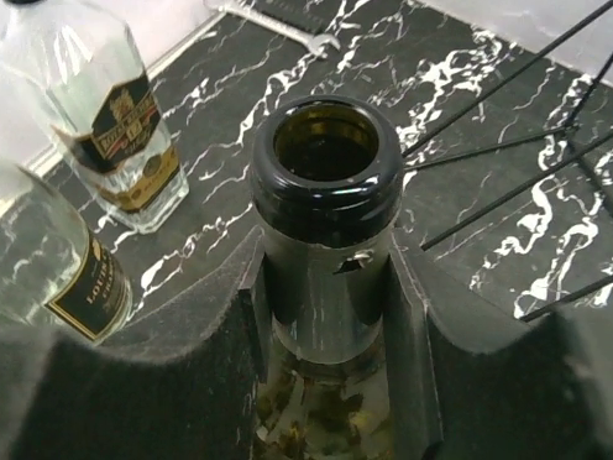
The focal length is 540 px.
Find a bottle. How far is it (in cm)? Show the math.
Position in the image: (66, 48)
Edges: (19, 86), (113, 15)
Apparent size = √((113 − 19)² + (86 − 15)²) = 118 px
True size ≈ 6.7 cm
Depth = focal length × true size / apparent size = 540 × 6.7 / 118 = 30.7 cm
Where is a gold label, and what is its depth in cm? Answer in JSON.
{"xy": [88, 304], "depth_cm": 35.0}
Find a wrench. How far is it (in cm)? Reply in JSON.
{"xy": [226, 5], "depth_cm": 61.1}
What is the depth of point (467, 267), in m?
0.446
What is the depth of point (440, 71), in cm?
56.6
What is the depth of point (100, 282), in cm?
35.5
